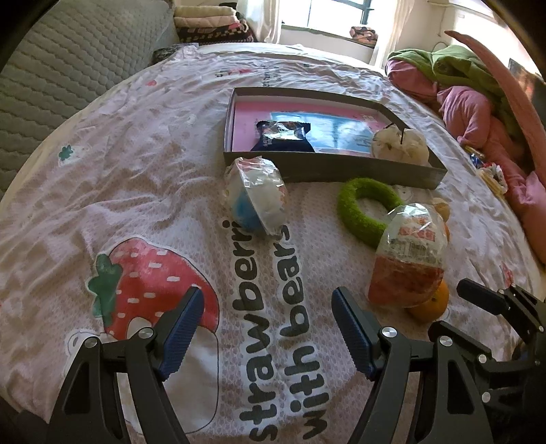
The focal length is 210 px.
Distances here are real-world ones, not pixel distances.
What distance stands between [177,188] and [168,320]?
14.8cm

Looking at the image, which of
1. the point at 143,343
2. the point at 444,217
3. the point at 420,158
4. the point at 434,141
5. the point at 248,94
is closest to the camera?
the point at 143,343

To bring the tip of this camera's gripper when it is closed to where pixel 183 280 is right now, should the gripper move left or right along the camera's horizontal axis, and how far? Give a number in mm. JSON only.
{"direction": "left", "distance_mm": 57}

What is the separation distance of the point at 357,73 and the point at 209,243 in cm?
87.5

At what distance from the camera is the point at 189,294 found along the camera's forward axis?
0.104 metres

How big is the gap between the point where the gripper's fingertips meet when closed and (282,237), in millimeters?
52

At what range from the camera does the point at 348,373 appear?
10.7 centimetres

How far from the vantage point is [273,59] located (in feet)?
1.845

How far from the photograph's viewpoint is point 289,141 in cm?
21.0

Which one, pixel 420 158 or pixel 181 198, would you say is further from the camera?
pixel 420 158

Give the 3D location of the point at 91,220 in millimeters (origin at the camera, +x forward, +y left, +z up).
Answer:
(144, 167, 13)

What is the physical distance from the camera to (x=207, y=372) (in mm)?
102

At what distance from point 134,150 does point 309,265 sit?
260 mm

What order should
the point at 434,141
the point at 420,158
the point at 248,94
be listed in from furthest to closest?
the point at 434,141, the point at 248,94, the point at 420,158

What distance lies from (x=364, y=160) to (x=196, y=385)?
242 mm

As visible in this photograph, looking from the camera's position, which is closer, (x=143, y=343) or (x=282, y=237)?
(x=143, y=343)

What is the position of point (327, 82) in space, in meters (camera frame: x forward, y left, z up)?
(0.467, -0.162, 0.429)

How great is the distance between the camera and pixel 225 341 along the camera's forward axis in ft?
0.385

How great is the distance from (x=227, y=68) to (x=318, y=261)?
0.607 m

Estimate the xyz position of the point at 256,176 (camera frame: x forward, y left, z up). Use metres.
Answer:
(0.147, 0.010, 0.041)

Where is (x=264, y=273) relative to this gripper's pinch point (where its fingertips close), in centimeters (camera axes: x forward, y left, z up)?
(1.7, 0.3, 0.7)

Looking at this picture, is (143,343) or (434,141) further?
(434,141)

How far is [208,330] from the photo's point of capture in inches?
4.64

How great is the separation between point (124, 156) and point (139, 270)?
0.186 metres

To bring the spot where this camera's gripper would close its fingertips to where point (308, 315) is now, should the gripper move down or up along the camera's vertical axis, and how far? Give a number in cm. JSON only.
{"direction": "down", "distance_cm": 2.1}

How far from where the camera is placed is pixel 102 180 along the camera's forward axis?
7.53 inches

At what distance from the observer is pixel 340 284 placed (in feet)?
0.479
